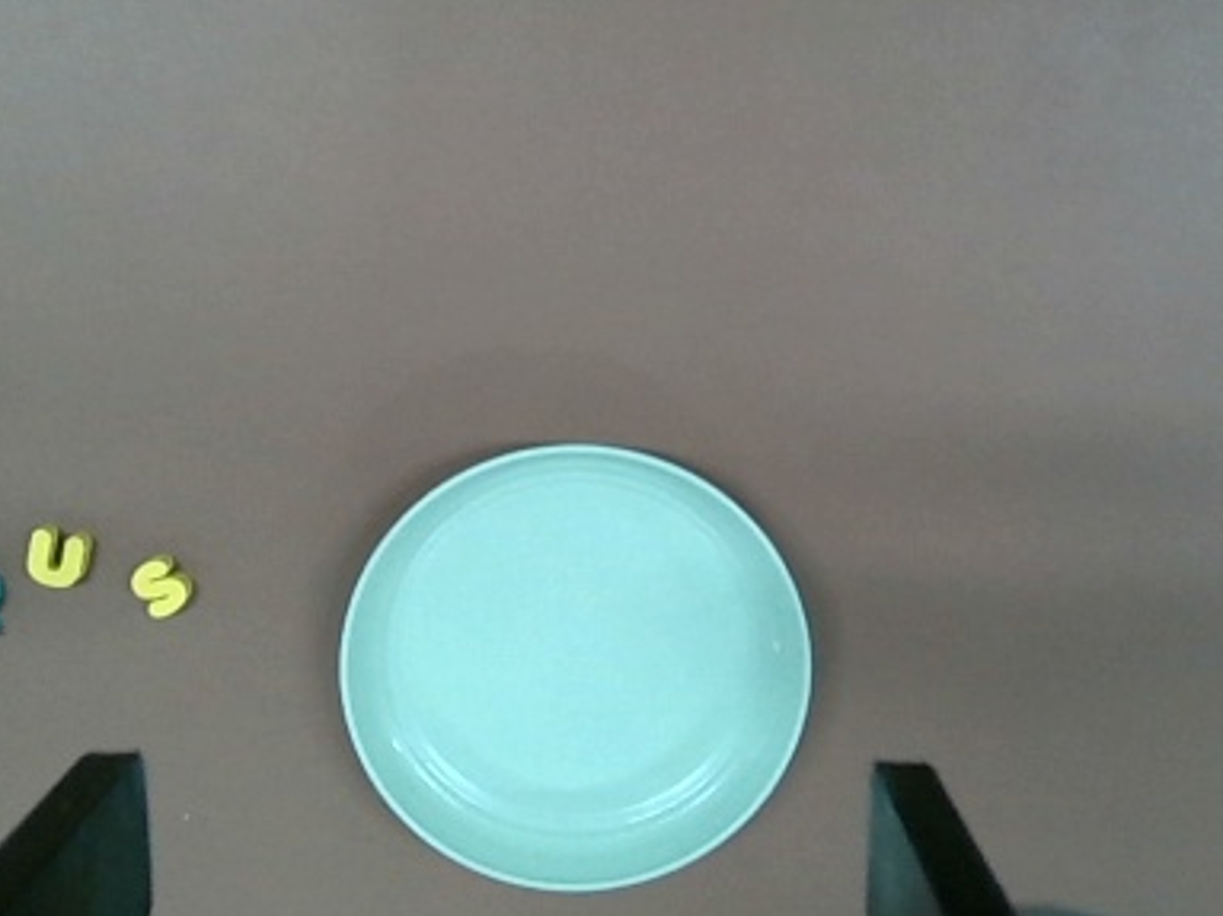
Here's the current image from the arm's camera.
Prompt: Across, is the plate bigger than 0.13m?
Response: Yes.

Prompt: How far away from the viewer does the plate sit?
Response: The photo places the plate at a depth of 0.538m.

